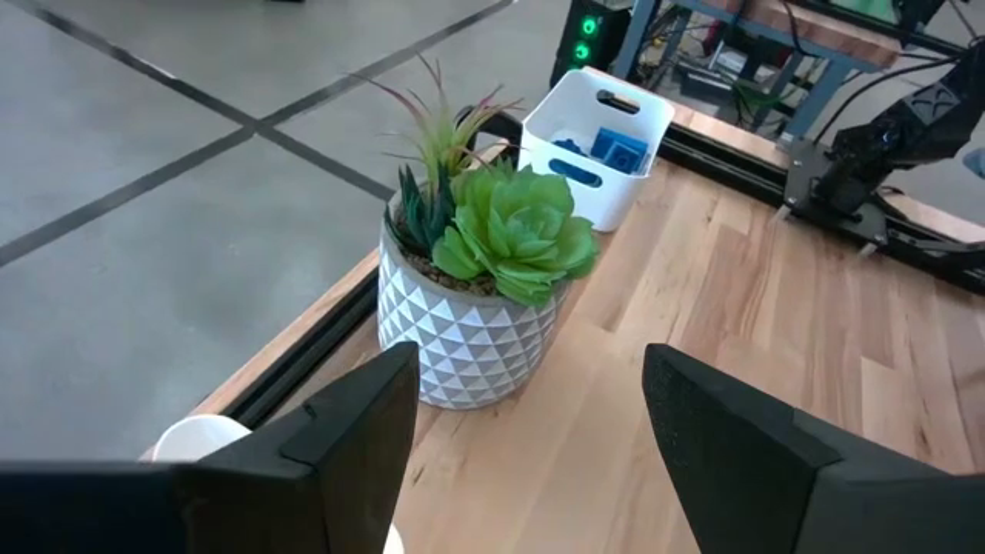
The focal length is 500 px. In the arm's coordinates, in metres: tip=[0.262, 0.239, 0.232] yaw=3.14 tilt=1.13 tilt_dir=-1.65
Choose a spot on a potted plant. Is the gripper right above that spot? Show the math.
Potted plant: pixel (487, 246)
Spot straight below the gripper: below the image
Gap right in the image ≈ -0.001 m
Gap up in the image ≈ 0.145 m
Image right, in the arm's axes = (cos(yaw), sin(yaw)) = (cos(3.14), sin(3.14)) = (-1.000, 0.002)
Image up, in the arm's axes = (-sin(yaw), cos(yaw)) = (-0.002, -1.000)
Move = gap right × image right + gap up × image up = -0.001 × (-1.000, 0.002) + 0.145 × (-0.002, -1.000) = (0.001, -0.145) m
New position = tip + move = (0.262, 0.239) + (0.001, -0.145) = (0.263, 0.094) m
Length of the move = √(0.001² + (-0.145)²) = 0.145 m
Lined up (within 0.02 m)? 0.145 ≥ 0.02, so no
